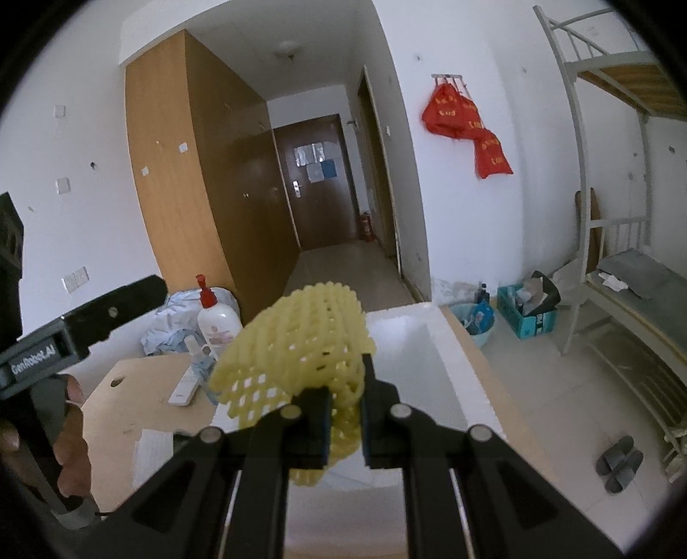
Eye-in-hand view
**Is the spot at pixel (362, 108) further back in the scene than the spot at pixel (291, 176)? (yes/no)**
No.

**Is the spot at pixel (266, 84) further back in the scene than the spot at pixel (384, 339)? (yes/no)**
Yes.

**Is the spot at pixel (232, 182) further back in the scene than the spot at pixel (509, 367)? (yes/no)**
Yes.

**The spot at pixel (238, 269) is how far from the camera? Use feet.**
5.8 ft.

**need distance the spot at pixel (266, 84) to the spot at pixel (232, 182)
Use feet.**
6.2 ft.

